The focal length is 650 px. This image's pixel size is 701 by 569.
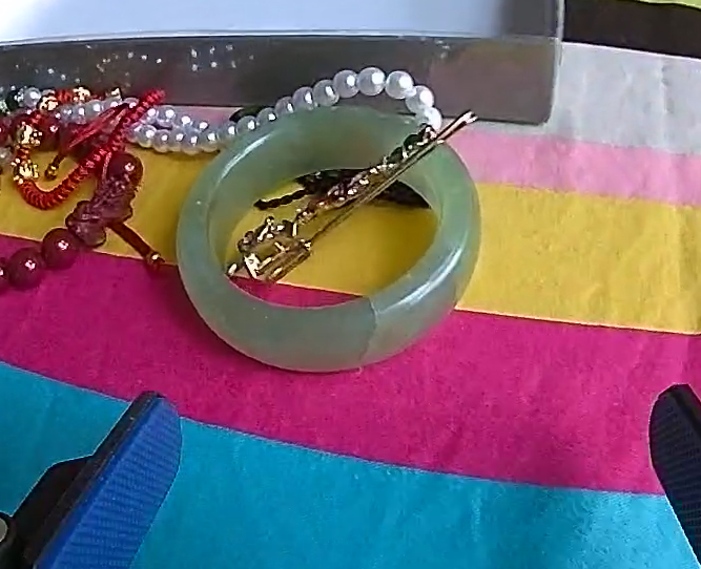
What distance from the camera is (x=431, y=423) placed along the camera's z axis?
0.142 m

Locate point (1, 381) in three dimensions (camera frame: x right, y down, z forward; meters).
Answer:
(-0.098, 0.029, 0.162)

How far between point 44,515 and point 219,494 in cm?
6.2

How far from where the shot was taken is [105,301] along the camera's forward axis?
0.573 ft

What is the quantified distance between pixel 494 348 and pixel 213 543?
79 millimetres

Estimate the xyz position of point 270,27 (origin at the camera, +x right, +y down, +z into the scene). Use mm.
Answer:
(-34, -104, 250)

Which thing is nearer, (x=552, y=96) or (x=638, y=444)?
(x=638, y=444)

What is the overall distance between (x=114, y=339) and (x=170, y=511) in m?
0.052

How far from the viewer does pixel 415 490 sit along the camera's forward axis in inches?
5.25

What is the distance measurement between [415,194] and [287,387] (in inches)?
2.51

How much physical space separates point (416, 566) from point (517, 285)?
7.6cm

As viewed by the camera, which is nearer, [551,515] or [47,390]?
[551,515]

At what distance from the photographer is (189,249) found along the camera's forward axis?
0.526 feet

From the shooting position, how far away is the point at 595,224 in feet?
0.560

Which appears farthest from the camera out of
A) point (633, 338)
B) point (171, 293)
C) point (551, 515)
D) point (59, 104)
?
point (59, 104)

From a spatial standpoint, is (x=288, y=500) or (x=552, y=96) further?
(x=552, y=96)

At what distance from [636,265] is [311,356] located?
88 millimetres

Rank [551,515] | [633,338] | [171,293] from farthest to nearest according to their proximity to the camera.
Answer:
1. [171,293]
2. [633,338]
3. [551,515]

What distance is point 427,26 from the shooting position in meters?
0.237

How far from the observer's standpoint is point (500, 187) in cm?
18.3

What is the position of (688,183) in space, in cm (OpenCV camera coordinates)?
(10.2, -3.0, 17.6)

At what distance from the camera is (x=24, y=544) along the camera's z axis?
7.4 centimetres

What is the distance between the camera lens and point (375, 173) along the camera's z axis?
167 mm
